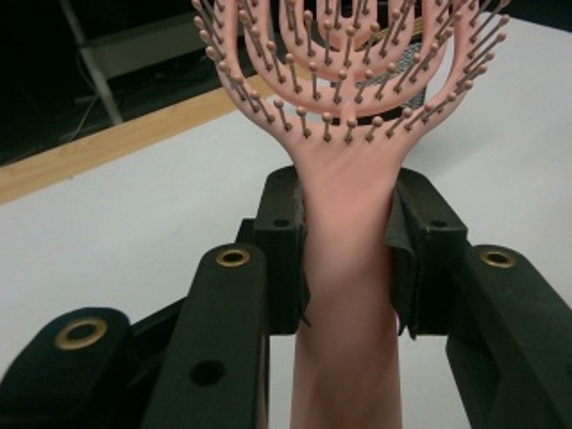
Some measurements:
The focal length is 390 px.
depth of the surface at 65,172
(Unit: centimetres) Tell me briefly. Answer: Relative to the camera, the surface at 65,172 sits at a depth of 39.2 cm.
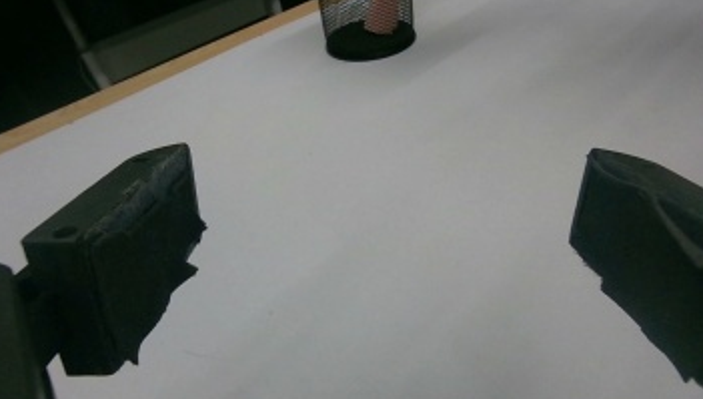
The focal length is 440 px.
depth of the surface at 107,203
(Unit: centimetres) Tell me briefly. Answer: Relative to the camera, the surface at 107,203 sits at a depth of 7.5 cm.
